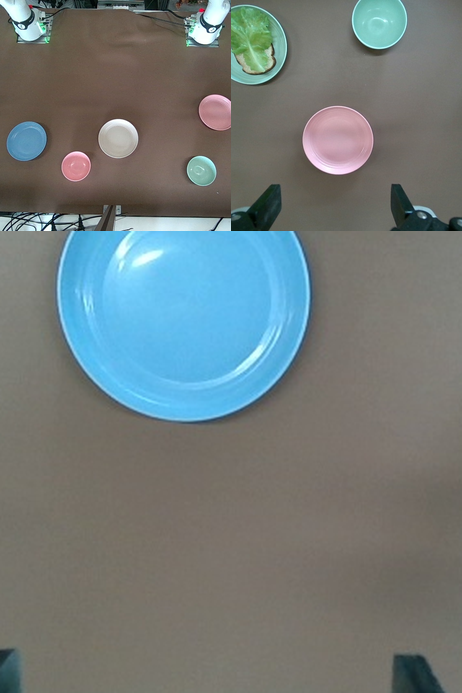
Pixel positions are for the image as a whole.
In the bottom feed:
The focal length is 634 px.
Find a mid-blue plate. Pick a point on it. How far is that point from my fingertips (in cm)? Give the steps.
Where the fingertips would meet: at (212, 669), depth ≈ 16.4 cm
Mid-blue plate: at (182, 290), depth ≈ 51.4 cm
Ahead = object depth − fingertip depth = 51.4 − 16.4 = 35.0 cm
Right of the fingertips ≈ -4.8 cm
Down from the fingertips ≈ -18.1 cm
Distance = √(ahead² + right² + down²) = √(35.0² + (-4.8)² + (-18.1)²) = 39.7 cm
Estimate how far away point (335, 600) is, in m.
0.568
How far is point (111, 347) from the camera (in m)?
0.519
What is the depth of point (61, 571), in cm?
55.9
